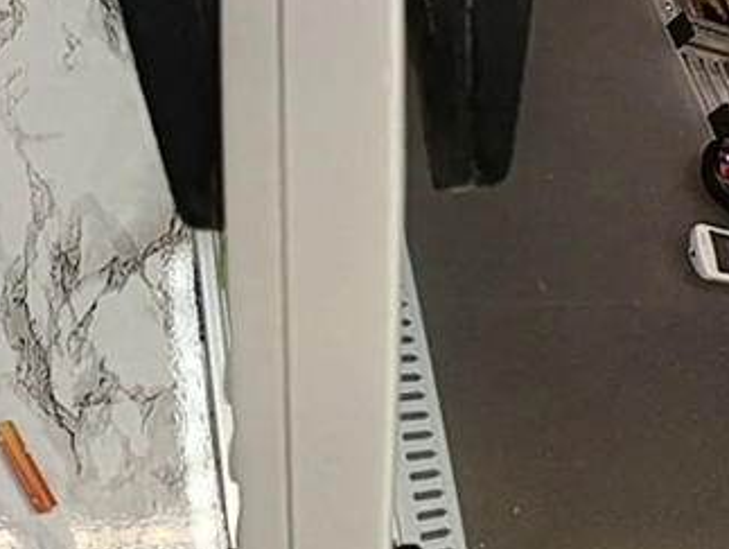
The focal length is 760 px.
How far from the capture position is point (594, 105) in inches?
23.24

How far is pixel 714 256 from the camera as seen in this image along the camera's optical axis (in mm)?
555

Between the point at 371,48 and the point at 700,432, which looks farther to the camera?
the point at 700,432

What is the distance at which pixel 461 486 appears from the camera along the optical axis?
0.405 metres

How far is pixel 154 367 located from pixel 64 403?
0.157 feet

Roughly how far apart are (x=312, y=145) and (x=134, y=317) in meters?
0.319

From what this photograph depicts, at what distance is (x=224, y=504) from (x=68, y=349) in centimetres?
10.3

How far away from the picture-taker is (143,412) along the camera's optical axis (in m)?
0.344

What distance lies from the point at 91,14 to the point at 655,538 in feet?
1.568

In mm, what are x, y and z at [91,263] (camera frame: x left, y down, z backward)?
(134, -4, -359)

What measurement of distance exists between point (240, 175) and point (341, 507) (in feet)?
0.106

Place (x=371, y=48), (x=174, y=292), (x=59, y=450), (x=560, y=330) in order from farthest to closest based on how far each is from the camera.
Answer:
1. (x=560, y=330)
2. (x=174, y=292)
3. (x=59, y=450)
4. (x=371, y=48)

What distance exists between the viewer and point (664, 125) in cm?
62.9

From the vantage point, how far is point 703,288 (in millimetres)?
565

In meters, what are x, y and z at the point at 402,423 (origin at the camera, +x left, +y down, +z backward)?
(-0.021, 0.079, -0.403)

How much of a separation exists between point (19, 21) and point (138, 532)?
285 mm

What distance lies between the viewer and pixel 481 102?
0.068 metres

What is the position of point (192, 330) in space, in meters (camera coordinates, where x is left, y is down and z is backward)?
(0.084, 0.029, -0.370)

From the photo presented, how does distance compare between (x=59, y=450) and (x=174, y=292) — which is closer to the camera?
(x=59, y=450)

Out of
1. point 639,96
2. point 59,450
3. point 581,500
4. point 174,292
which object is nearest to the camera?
point 59,450

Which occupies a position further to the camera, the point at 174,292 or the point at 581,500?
the point at 581,500

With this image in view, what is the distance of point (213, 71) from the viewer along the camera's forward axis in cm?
6.1

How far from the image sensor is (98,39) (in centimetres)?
40.8
